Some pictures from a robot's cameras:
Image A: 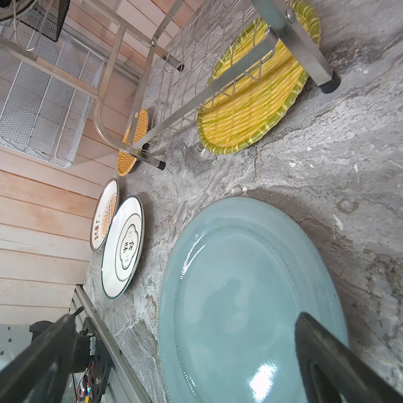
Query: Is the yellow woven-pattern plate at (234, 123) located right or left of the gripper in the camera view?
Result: right
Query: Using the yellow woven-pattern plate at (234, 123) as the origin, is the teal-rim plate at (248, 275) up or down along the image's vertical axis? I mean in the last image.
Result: down
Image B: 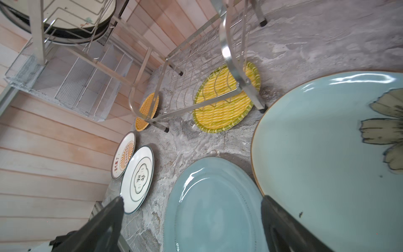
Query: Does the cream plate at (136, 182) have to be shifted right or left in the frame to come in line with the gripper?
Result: right
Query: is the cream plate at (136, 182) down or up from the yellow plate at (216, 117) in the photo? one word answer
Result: down
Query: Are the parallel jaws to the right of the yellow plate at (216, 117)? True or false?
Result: false
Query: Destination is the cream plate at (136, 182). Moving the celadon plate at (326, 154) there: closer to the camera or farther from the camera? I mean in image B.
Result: farther
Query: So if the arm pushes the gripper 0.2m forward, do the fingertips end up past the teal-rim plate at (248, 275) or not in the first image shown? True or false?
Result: true
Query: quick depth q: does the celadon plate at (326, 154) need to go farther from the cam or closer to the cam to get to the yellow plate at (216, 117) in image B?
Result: farther
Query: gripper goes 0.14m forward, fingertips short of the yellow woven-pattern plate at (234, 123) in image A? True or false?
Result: true
